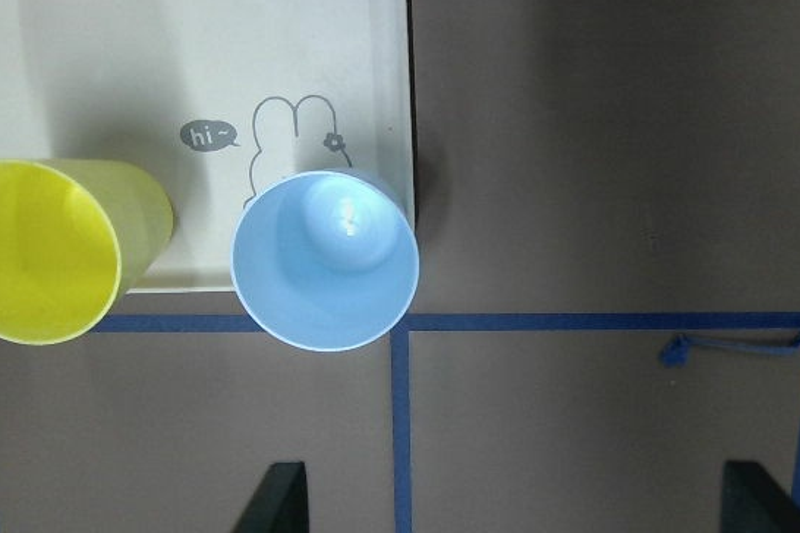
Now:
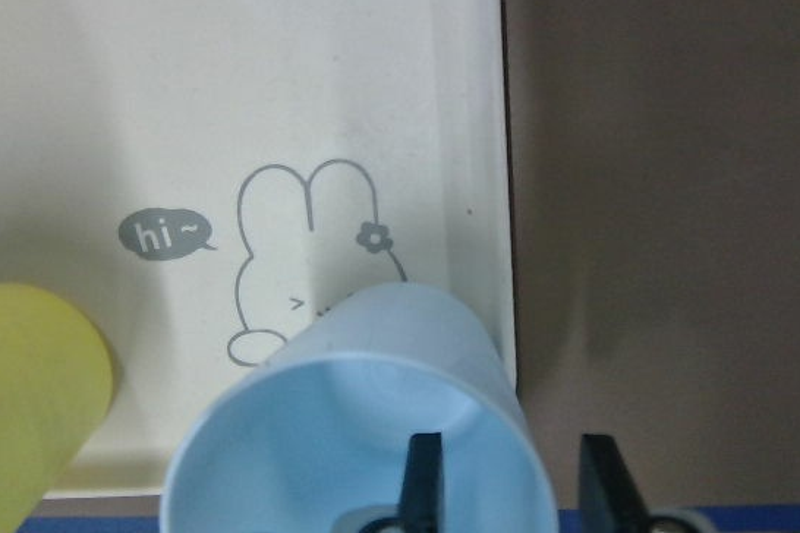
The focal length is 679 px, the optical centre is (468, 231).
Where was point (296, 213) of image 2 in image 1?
[288, 126]
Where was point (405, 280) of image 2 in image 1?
[351, 166]
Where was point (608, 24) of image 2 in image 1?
[470, 23]
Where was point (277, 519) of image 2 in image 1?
[278, 282]
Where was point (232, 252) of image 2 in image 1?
[248, 148]
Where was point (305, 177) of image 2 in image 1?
[294, 105]
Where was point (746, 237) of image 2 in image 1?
[549, 150]
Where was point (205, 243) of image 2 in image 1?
[233, 142]
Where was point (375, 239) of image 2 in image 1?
[334, 143]
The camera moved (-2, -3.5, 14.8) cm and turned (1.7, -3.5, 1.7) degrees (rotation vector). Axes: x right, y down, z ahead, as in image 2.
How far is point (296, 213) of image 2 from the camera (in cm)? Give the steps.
Match in image 1: (288, 126)
Lens distortion: small
Without the rotation = (288, 126) rotated by (-1.7, 3.5, -1.7) degrees = (330, 153)
Disparity in y = 153 − 213 = -60 px
Pixels from centre = 153 − 231 = -78 px
Depth = (focal length × move down − pixels from centre × move ahead) / disparity = (679 × (-3.5) − (-78) × 14.8) / (-60) = (-2376.5 − (-1154.4)) / (-60) = -1222.1 / (-60) = 20.4 cm
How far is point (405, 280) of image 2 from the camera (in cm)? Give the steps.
Match in image 1: (351, 166)
Lens distortion: small
Without the rotation = (351, 166) rotated by (-1.7, 3.5, -1.7) degrees = (392, 190)
Disparity in y = 190 − 280 = -90 px
Pixels from centre = 190 − 231 = -41 px
Depth = (focal length × move down − pixels from centre × move ahead) / disparity = (679 × (-3.5) − (-41) × 14.8) / (-90) = (-2376.5 − (-606.8)) / (-90) = -1769.7 / (-90) = 19.7 cm
